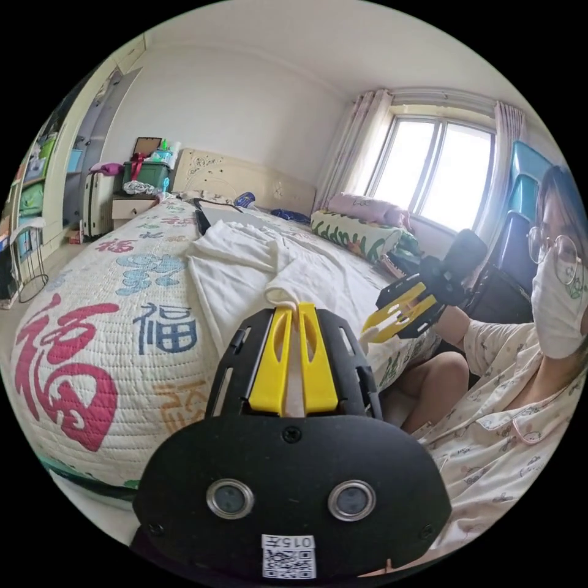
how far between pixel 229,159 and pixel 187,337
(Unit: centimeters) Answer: 315.9
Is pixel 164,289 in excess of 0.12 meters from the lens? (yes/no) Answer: yes
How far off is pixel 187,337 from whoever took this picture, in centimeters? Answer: 23.6
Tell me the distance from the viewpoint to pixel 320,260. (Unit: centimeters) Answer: 72.0
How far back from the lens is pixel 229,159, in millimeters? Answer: 2141
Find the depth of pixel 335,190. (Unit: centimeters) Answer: 262.7
